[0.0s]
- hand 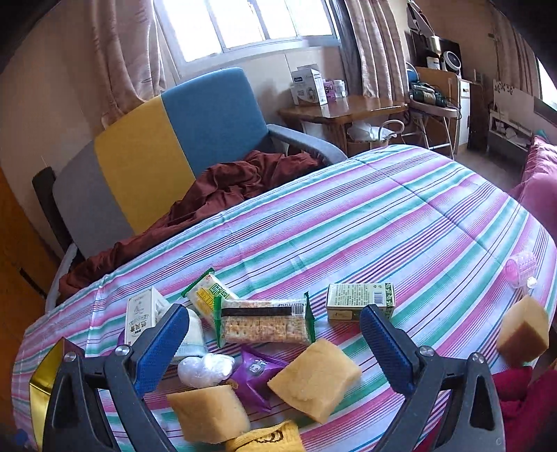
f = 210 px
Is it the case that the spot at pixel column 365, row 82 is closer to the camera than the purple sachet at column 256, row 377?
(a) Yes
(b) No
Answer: b
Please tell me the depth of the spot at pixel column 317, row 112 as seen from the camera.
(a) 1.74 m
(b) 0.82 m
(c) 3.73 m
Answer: b
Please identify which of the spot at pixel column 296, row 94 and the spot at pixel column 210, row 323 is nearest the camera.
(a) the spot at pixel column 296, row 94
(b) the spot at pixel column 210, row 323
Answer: b
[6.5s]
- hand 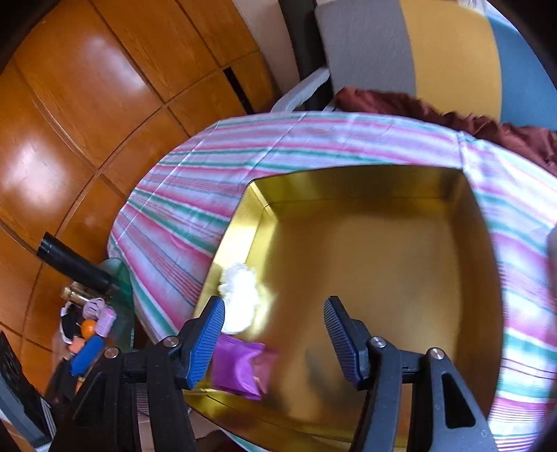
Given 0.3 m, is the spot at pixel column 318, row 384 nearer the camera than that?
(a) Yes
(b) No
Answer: a
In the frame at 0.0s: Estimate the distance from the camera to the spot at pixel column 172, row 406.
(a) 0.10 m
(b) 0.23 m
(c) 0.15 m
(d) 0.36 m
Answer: c
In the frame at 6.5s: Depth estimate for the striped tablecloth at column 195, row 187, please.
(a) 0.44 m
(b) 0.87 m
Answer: a
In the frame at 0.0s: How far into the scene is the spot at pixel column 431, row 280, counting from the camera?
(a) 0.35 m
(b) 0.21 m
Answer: b
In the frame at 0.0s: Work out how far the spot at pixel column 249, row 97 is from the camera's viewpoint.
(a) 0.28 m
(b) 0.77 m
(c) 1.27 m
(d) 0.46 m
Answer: b
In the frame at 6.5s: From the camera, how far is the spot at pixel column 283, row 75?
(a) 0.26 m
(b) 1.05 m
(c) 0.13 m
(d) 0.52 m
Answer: b
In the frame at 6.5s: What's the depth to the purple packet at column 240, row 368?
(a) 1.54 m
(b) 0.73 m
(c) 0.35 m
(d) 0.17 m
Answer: d
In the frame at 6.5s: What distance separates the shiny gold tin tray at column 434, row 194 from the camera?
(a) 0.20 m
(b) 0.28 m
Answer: a
